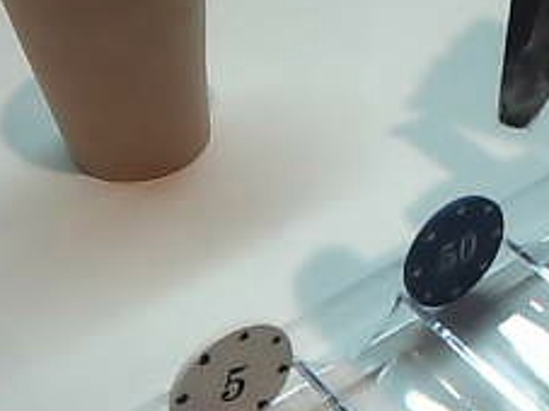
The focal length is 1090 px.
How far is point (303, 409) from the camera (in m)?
0.313
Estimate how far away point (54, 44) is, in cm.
34.7
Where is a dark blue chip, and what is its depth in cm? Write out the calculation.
Location: (453, 250)
Endpoints: (410, 294), (497, 207)
Apparent span = √((497 - 410)² + (294 - 207)²) = 123 px
True span ≈ 3.8 cm
Distance from the camera = focal length · true span / apparent span = 1090 · 3.8 / 123 = 33.7 cm
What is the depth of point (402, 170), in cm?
39.3
